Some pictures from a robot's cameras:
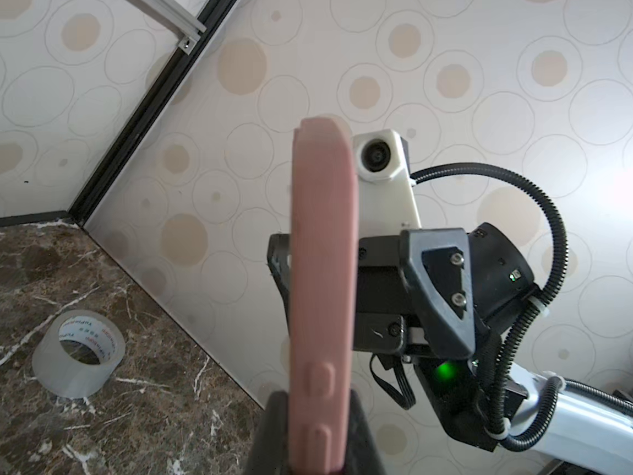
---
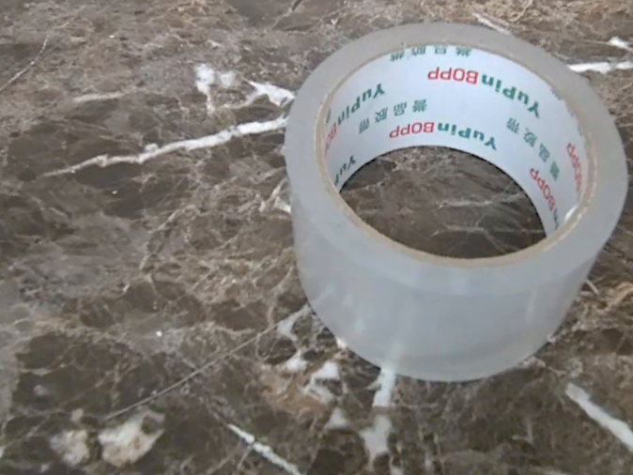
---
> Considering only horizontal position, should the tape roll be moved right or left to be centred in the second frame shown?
left
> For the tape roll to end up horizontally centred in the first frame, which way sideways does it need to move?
right
